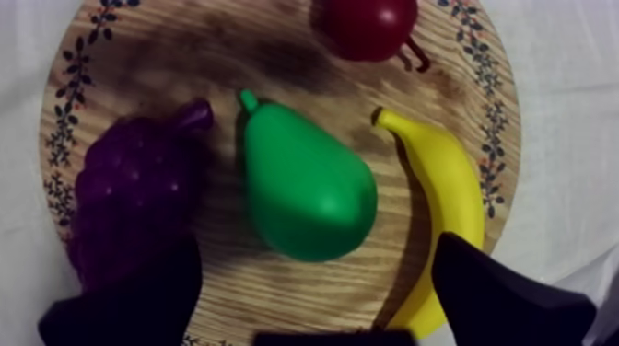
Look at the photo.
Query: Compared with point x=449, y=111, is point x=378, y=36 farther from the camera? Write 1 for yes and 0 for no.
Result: 0
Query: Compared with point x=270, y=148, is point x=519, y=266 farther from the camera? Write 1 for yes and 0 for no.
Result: 1
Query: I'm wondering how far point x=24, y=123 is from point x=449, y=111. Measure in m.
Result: 0.290 m.
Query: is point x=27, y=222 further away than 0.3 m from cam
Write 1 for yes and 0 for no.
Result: 0
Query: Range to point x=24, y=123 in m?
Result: 0.184 m.
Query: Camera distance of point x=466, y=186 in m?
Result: 0.194 m.
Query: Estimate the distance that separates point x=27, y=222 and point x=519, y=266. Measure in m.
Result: 0.391 m.
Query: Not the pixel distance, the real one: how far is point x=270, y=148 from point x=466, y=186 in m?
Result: 0.115 m.
